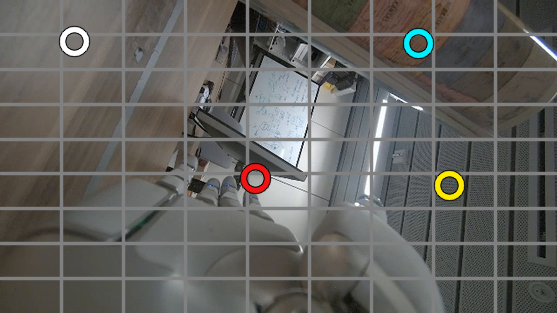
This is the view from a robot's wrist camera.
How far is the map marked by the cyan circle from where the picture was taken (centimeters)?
About 19 centimeters.
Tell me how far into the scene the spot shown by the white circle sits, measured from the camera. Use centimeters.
About 15 centimeters.
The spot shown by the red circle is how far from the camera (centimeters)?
About 224 centimeters.
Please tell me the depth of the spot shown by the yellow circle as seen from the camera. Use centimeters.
About 127 centimeters.
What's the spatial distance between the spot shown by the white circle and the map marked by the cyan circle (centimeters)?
About 30 centimeters.
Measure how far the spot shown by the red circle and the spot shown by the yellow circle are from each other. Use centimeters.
About 168 centimeters.
